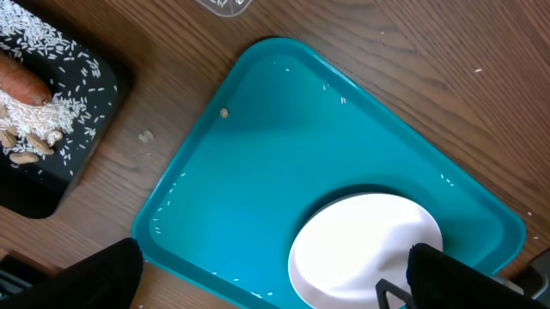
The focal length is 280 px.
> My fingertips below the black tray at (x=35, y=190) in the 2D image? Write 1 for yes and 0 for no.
1
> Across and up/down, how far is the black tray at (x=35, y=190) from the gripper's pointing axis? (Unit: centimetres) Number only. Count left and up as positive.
26.0, -9.4
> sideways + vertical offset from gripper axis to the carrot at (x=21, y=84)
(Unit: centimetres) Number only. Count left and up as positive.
22.8, 2.0
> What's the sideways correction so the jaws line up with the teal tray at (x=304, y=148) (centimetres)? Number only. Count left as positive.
-3.1
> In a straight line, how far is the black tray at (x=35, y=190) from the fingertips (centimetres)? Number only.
33.1
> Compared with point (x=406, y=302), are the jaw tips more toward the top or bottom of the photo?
top
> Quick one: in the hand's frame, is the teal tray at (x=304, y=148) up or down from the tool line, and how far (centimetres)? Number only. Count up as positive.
-5.5
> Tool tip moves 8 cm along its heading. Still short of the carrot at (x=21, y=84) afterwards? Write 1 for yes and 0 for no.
1
